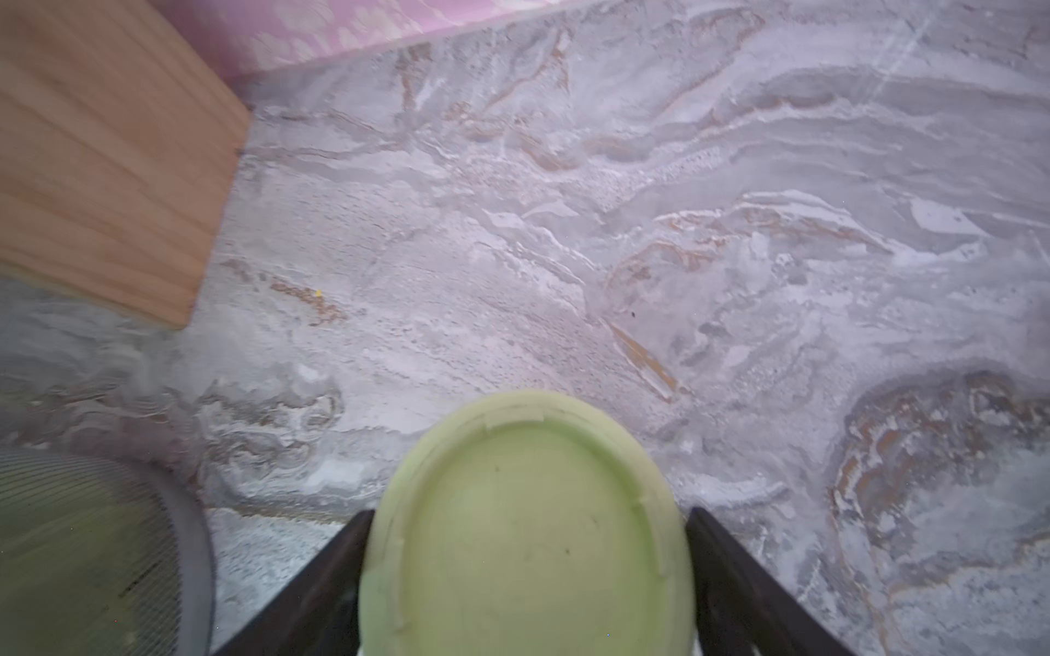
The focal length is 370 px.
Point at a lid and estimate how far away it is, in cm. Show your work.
Location: (526, 554)
Opposite edges: (373, 523), (682, 523)
Size in the image = 682 - 373 = 309 px
Real size: about 7.8 cm
Distance from the camera = focal length * real size / size in the image = 370 * 7.8 / 309 = 9.3 cm
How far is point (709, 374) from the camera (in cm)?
20.1
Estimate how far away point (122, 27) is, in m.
0.240
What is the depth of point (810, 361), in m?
0.196
